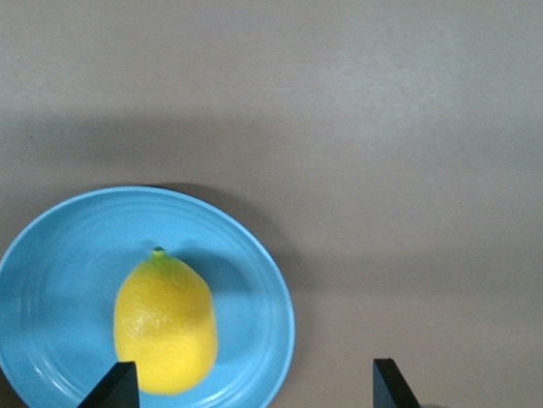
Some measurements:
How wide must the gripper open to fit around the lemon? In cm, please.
6
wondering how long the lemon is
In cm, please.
8
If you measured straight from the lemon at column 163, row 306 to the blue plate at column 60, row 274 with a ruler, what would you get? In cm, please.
9
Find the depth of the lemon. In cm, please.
22
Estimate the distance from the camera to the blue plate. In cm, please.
26
